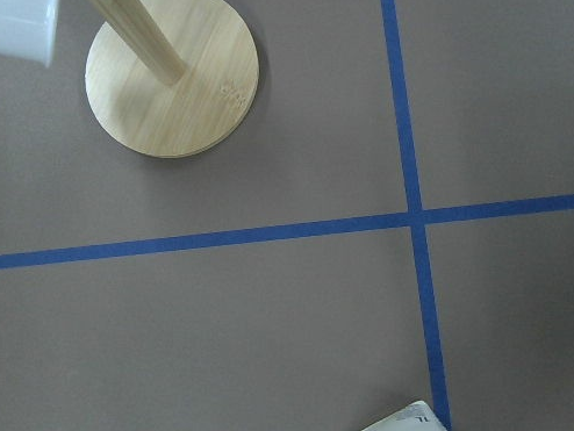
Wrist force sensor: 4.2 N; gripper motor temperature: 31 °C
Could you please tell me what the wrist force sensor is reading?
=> The wrist force sensor is reading 4.2 N.
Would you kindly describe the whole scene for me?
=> A grey surface is marked with blue lines that cross towards the right. A wooden stand with a round base and a post is at the upper left, with a blurry white object in the top left corner. Part of a pale object shows at the bottom edge.
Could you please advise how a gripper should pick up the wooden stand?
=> Grip the upright post gently.
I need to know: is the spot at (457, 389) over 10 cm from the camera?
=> Yes.
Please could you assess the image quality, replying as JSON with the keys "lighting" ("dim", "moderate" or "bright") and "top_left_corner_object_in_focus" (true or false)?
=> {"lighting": "moderate", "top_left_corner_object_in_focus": false}
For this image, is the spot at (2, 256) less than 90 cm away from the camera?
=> Yes.
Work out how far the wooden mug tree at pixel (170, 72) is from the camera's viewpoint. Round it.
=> 36 cm.
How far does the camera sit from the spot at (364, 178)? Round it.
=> 38 cm.
